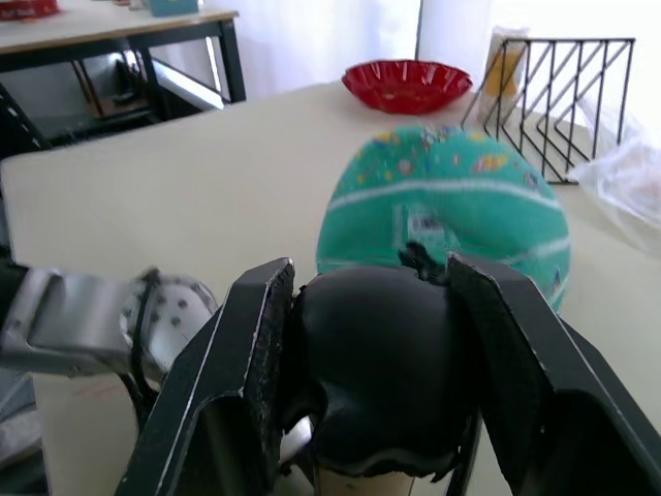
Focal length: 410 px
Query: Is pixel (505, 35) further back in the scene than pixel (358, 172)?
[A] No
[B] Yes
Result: [B]
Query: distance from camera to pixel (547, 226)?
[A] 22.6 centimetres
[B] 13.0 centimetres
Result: [A]
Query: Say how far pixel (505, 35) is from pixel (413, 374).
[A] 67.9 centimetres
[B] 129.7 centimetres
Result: [A]
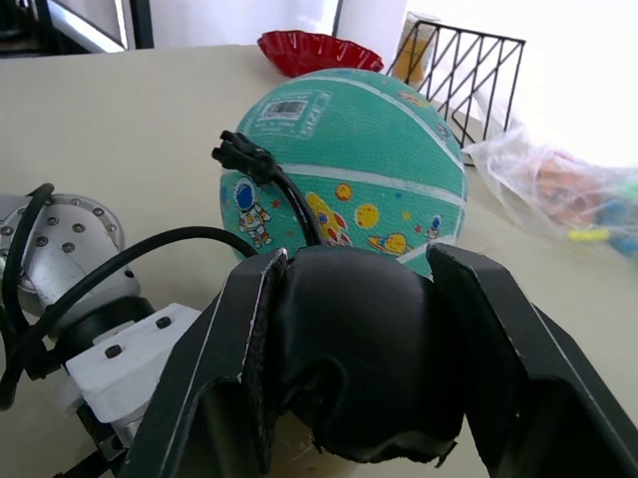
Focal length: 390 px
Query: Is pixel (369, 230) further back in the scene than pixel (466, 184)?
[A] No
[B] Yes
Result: [A]
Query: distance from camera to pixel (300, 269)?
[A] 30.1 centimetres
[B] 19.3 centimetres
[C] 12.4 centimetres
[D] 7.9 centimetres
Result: [D]
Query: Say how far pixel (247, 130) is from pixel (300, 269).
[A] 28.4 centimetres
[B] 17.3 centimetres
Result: [B]
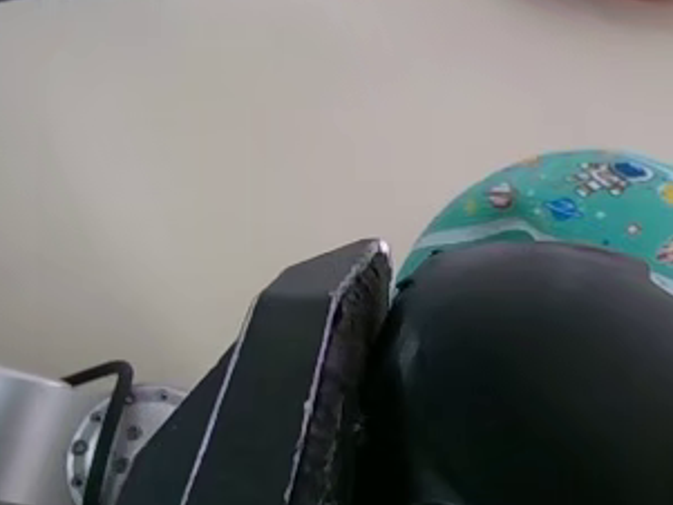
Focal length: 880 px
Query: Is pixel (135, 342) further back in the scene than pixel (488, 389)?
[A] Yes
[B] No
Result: [A]
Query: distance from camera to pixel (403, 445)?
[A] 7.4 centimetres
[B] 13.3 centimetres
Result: [A]
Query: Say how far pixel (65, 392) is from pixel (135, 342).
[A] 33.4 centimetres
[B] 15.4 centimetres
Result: [B]
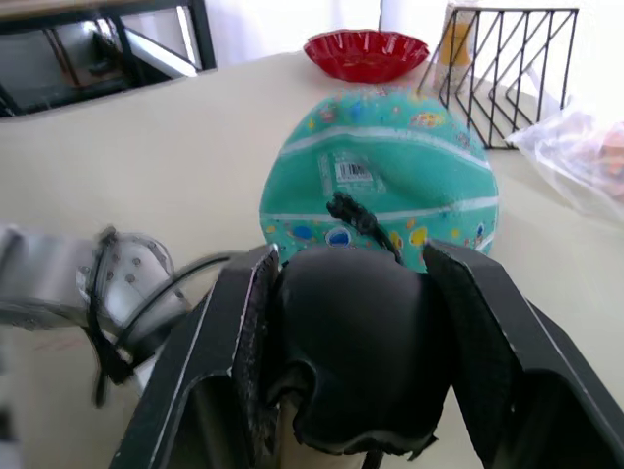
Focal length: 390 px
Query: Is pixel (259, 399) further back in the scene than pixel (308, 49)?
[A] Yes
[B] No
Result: [B]
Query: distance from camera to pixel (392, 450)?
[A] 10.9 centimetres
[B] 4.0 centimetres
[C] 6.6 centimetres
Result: [C]
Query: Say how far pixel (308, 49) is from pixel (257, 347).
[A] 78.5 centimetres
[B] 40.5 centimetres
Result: [A]
